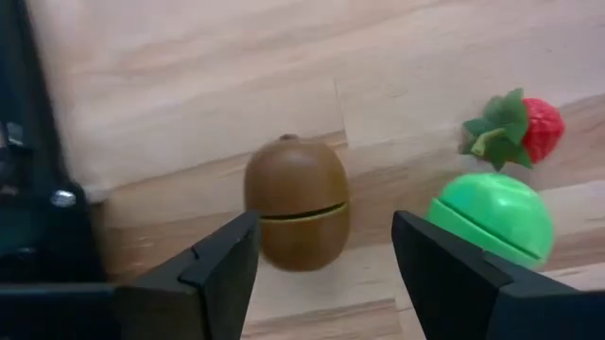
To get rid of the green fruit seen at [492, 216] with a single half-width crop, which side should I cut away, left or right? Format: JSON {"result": "right"}
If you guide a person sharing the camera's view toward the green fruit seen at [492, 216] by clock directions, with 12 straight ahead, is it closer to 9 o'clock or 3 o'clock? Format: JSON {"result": "3 o'clock"}
